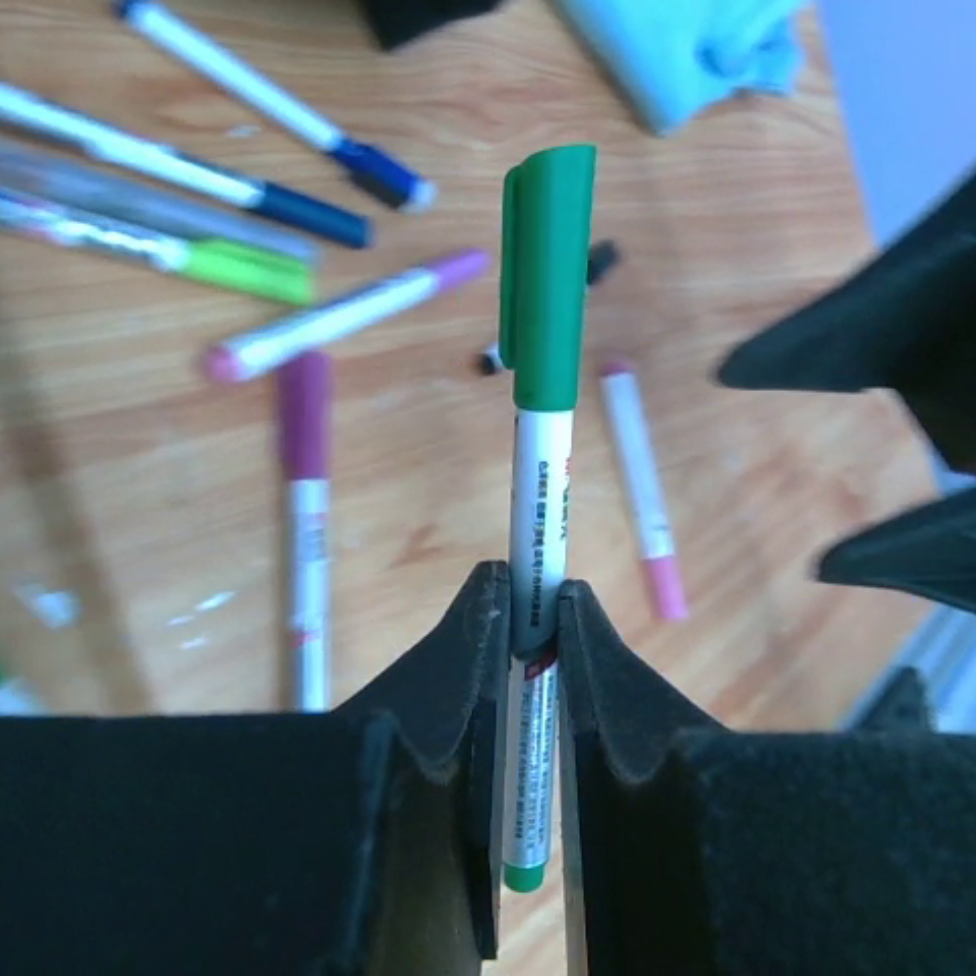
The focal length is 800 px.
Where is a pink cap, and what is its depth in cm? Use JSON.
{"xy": [663, 574], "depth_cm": 36.8}
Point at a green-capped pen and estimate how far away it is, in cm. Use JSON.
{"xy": [552, 188], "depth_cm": 12.2}
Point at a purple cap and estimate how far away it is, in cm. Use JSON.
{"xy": [303, 377], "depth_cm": 25.2}
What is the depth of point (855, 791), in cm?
3.2
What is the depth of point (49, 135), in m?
0.211
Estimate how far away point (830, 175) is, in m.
0.587
